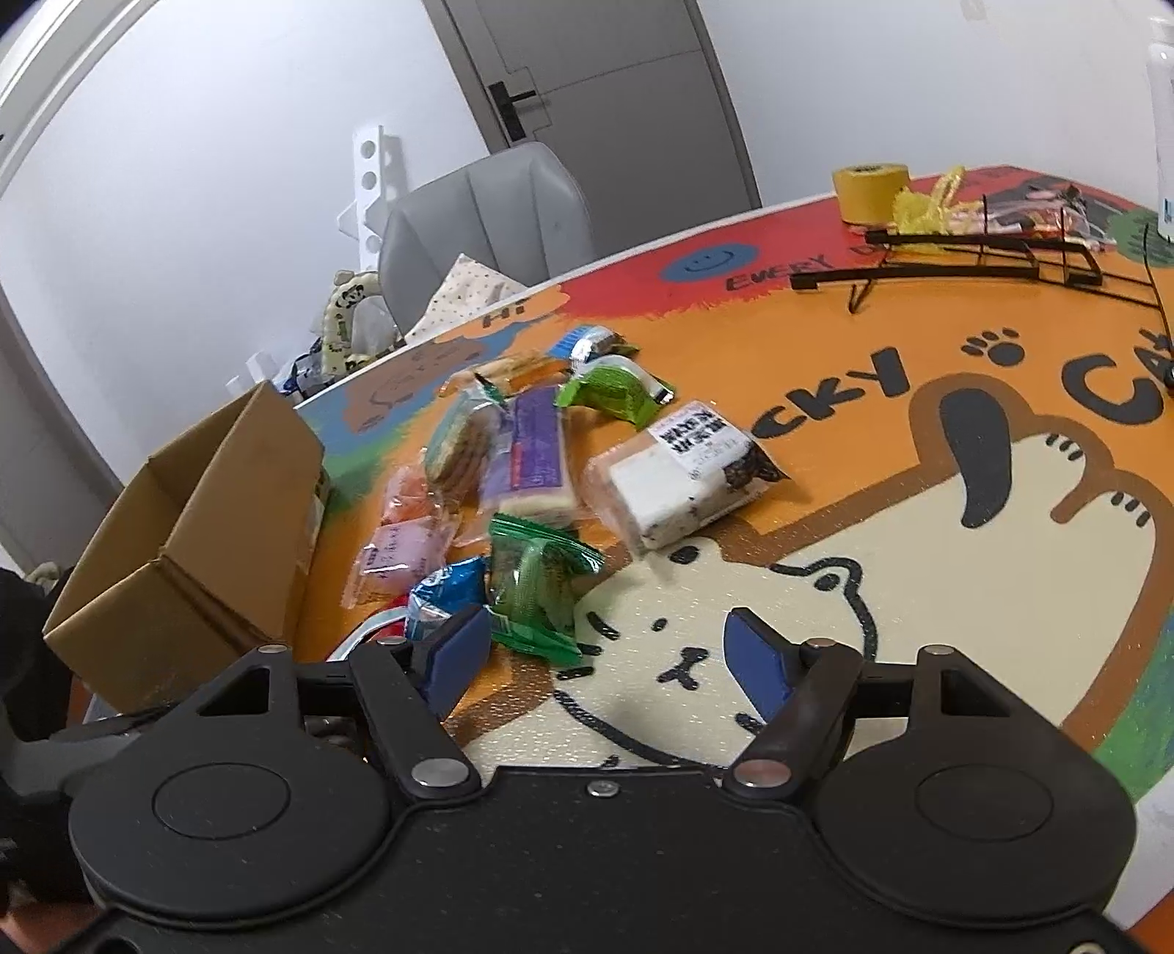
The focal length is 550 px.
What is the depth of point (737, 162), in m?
1.744
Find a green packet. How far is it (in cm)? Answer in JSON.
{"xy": [536, 561], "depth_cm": 20.4}
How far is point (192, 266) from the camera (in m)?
1.642
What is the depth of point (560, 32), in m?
1.397
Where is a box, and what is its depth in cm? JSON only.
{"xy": [193, 571], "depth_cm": 19.8}
